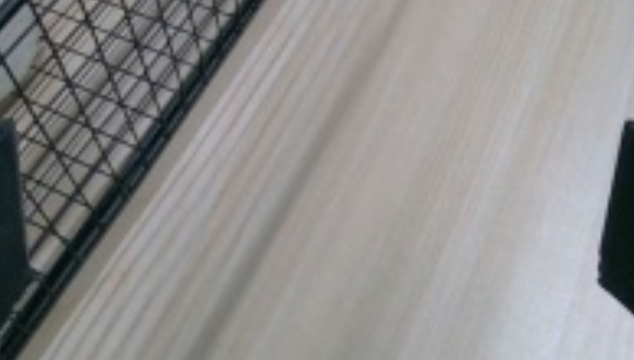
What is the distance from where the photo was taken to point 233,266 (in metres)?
0.231

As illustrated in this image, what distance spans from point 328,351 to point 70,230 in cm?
9.2

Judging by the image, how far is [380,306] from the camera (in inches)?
8.93

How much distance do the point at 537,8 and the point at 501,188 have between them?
0.084 meters

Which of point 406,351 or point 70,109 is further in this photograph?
point 70,109

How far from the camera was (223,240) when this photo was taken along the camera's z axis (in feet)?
0.773

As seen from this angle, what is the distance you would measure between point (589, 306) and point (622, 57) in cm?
10.1

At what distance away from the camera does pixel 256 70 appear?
10.55 inches

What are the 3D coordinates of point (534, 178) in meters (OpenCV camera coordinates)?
(0.073, -0.001, 0.249)

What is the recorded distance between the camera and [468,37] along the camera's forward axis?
278mm

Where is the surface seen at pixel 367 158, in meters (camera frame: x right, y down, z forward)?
(0.017, -0.008, 0.251)

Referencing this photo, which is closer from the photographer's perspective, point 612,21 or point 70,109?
point 70,109

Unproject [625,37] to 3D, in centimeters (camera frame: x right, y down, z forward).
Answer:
(11.8, -5.5, 27.9)

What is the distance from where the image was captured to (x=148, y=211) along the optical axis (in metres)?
0.239

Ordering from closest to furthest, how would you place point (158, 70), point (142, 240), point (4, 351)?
point (4, 351), point (142, 240), point (158, 70)

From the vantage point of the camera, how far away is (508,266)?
234 millimetres

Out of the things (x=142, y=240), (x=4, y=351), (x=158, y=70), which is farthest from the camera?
(x=158, y=70)

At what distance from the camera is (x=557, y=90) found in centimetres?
26.7

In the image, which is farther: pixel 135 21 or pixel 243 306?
pixel 135 21

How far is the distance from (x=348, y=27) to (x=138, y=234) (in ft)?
0.376

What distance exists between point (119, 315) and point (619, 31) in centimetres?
21.3

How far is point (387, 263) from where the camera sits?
0.233 meters

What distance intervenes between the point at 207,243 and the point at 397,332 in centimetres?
6.6
